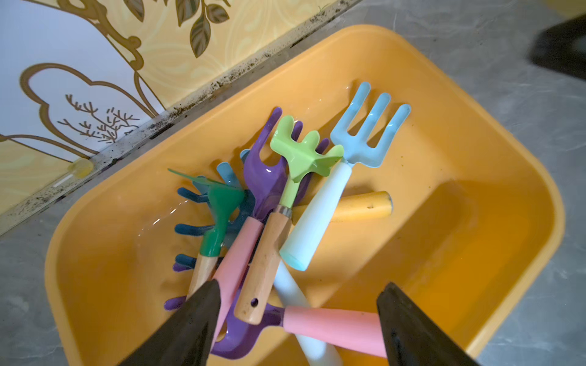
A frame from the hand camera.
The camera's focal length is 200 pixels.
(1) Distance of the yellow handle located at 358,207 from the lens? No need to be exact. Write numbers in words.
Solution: Twenty-one centimetres.
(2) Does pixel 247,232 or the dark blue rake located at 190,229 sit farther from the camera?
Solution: The dark blue rake located at 190,229.
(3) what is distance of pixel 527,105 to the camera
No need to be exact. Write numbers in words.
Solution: Twenty-seven centimetres.
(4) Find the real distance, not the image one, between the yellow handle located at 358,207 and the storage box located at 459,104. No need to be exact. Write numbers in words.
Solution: Thirteen centimetres.
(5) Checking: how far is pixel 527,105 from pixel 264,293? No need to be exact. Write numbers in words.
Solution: Thirty-nine centimetres.
